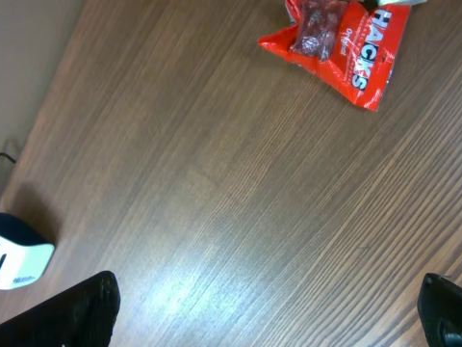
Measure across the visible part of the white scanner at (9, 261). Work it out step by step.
True size ≈ 11.9 cm
Opposite edges: (9, 215), (9, 288)
Size in the image = 288 - 215 = 73 px
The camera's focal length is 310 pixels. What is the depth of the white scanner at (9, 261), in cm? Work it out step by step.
Depth = focal length × true size / size in the image = 310 × 11.9 / 73 = 50.5 cm
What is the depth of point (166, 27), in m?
0.45
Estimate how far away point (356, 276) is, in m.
0.40
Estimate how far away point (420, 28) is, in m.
0.36
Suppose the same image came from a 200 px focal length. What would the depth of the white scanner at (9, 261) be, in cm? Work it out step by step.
Depth = focal length × true size / size in the image = 200 × 11.9 / 73 = 32.6 cm
